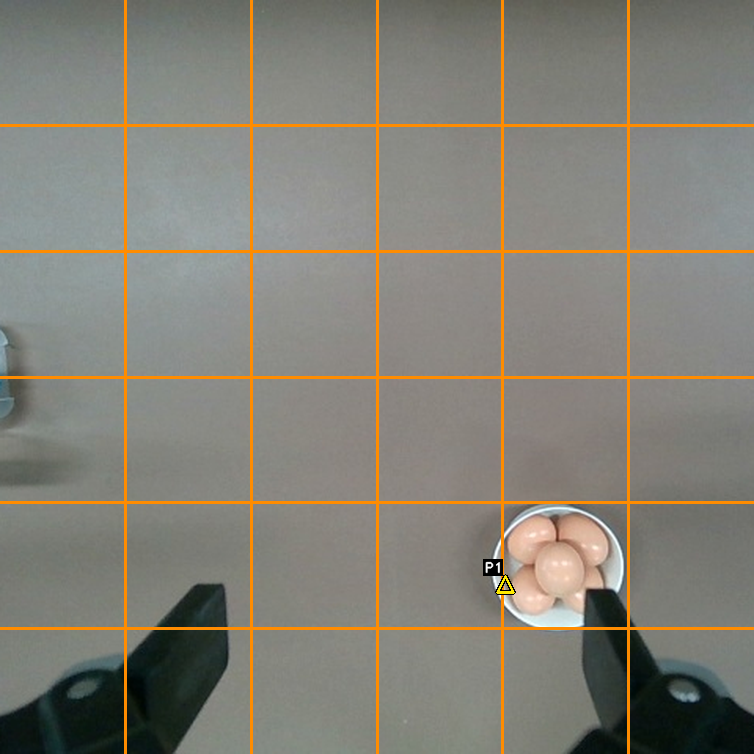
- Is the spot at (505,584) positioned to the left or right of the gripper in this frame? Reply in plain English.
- With respect to the fingers, the spot at (505,584) is located on the right.
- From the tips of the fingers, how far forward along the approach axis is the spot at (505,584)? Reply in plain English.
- Counting only the direction the gripper points, the spot at (505,584) is ahead of the jaw tips by 15.0 in.
